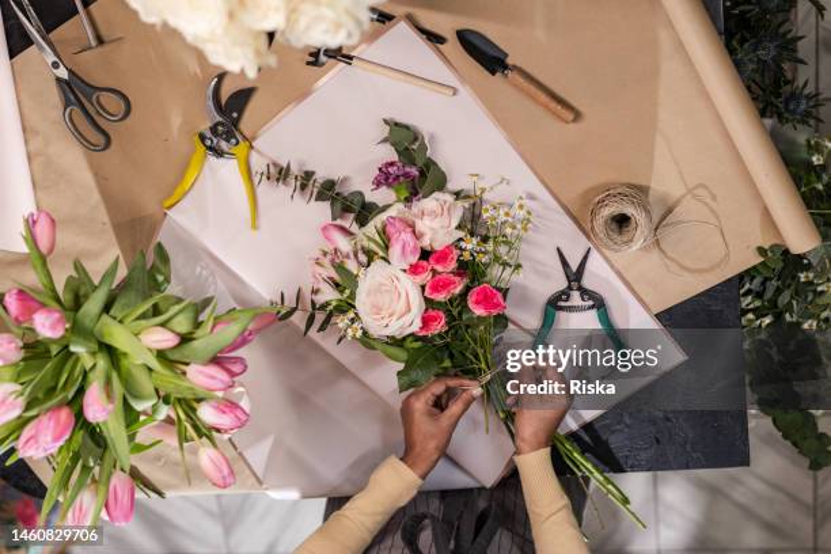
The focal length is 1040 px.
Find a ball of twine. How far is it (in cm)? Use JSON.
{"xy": [621, 219], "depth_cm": 133.5}
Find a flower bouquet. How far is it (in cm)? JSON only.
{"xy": [431, 279], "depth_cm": 120.9}
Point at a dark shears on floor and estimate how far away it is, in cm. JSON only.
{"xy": [576, 303], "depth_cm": 137.1}
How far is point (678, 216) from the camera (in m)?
1.35
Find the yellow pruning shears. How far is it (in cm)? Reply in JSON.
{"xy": [220, 143], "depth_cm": 136.7}
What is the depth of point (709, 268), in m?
1.36
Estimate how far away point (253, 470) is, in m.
1.41
